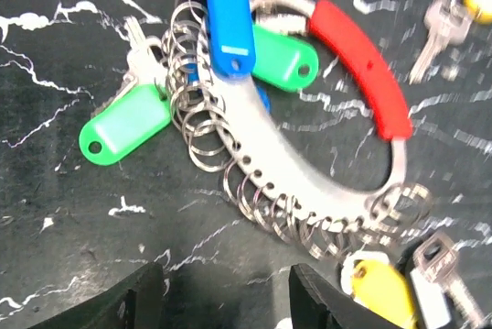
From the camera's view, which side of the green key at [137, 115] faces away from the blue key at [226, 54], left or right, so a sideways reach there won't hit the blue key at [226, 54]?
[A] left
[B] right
[A]
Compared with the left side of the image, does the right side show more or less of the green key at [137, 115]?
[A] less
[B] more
[A]
